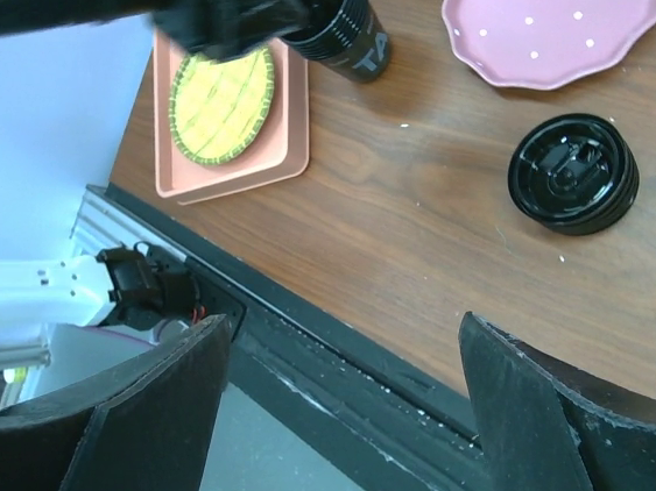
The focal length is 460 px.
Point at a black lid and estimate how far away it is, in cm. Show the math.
Location: (572, 169)
Edge pixels: (537, 127), (608, 226)
Size in the image = sqrt((608 - 537)**2 + (226 - 127)**2) = 122 px
Physical size ~ 10.0 cm
Distance from the camera = focal length * physical size / size in the image = 460 * 10.0 / 122 = 37.7 cm
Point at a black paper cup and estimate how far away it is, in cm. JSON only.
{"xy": [344, 37], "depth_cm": 42.0}
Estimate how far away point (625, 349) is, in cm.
39.3
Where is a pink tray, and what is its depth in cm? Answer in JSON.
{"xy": [276, 156], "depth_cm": 55.2}
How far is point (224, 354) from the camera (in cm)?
14.1
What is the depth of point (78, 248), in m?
0.760
